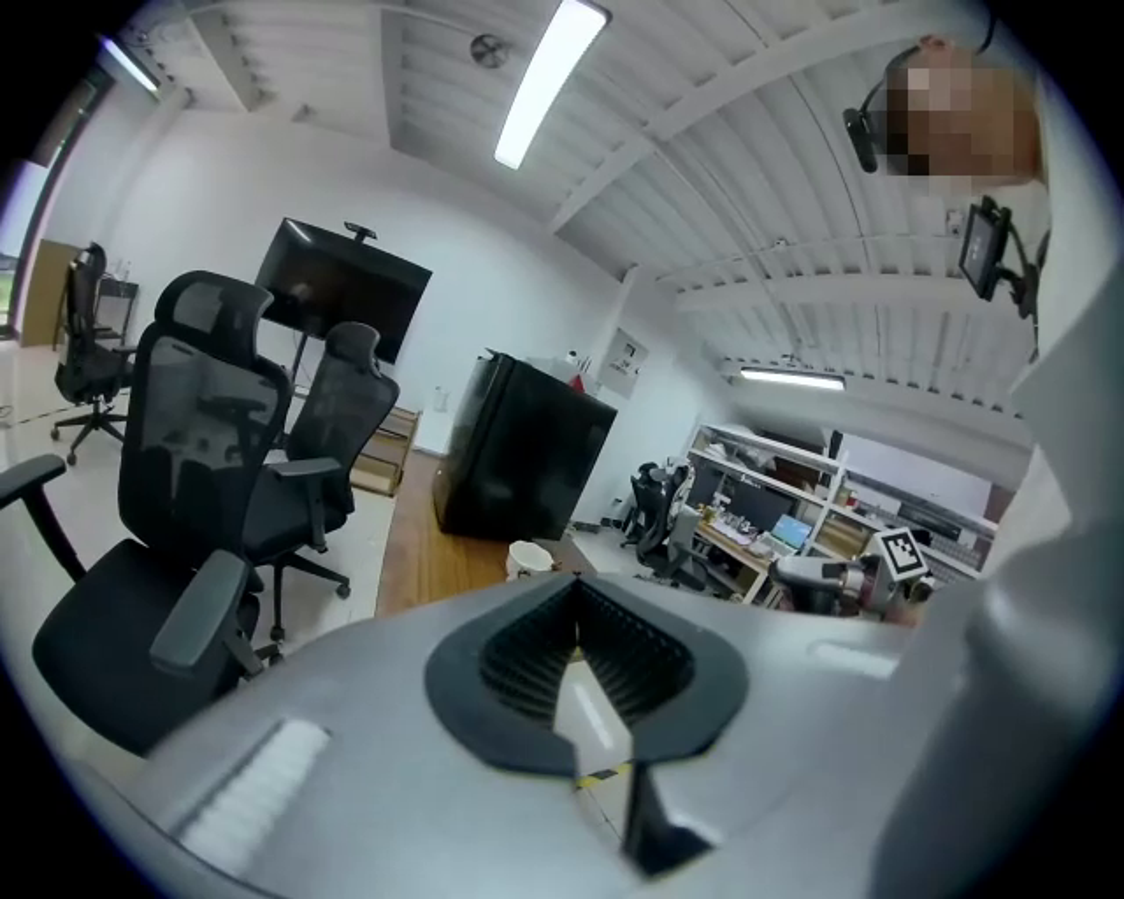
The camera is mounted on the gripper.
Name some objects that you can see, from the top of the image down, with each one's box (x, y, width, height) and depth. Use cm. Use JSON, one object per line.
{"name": "black mini fridge", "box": [434, 353, 182, 188], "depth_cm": 67.4}
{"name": "wooden shelf", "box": [351, 407, 69, 88], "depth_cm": 194.8}
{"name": "wooden shelf", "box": [702, 425, 137, 49], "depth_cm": 254.3}
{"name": "black office chair", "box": [620, 462, 39, 86], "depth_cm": 262.3}
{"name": "computer monitor", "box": [687, 464, 37, 43], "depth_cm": 331.4}
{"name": "black office chair", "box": [636, 465, 52, 102], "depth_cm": 252.5}
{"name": "computer monitor", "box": [727, 483, 69, 49], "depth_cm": 229.1}
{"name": "computer monitor", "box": [771, 514, 40, 36], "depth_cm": 178.4}
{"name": "wooden desk", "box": [695, 521, 74, 83], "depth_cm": 213.4}

